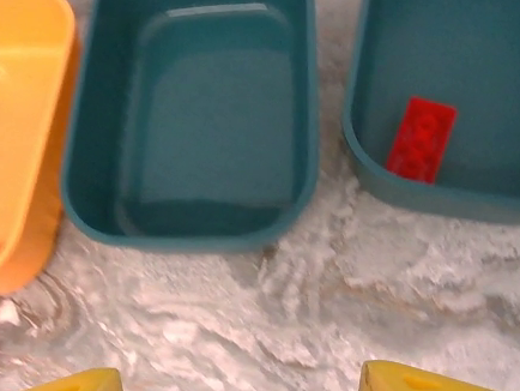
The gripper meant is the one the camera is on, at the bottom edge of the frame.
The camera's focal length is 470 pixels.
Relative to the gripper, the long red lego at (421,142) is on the right.
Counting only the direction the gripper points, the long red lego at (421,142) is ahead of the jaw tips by 0.237 m.
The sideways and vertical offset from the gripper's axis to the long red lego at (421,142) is 0.127 m right and 0.022 m down.
